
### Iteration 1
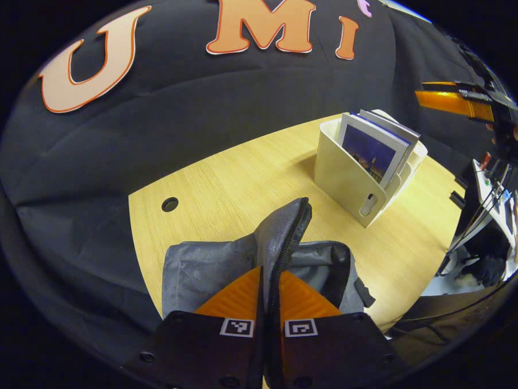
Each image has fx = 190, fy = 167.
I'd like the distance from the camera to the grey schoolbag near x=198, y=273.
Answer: 32.4 centimeters

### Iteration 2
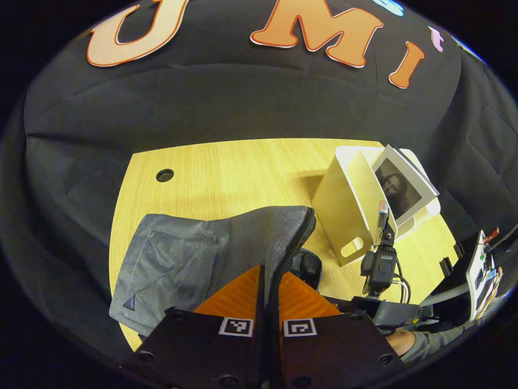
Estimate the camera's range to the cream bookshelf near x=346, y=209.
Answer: 34.7 centimeters

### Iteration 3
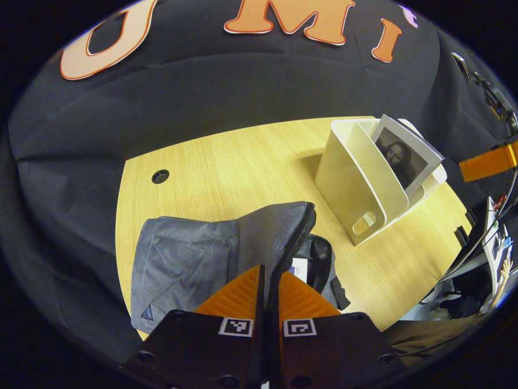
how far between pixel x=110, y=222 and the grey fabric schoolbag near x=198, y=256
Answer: 60.0 centimeters
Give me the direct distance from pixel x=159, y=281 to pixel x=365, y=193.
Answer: 43.1 centimeters
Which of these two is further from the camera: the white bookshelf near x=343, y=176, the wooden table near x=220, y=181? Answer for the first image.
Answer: The wooden table
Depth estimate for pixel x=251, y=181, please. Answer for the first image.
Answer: 54.2 centimeters
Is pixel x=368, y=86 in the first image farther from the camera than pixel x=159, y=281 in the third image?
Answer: Yep
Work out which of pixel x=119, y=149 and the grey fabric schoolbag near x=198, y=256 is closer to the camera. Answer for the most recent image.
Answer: The grey fabric schoolbag near x=198, y=256
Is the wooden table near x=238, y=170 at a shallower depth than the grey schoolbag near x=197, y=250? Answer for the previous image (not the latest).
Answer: Nope
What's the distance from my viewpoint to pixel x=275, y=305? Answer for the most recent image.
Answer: 8.4 centimeters
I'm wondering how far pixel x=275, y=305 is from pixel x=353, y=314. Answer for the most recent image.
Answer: 4.3 centimeters
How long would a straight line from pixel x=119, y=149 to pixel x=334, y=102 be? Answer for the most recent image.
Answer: 81.6 centimeters
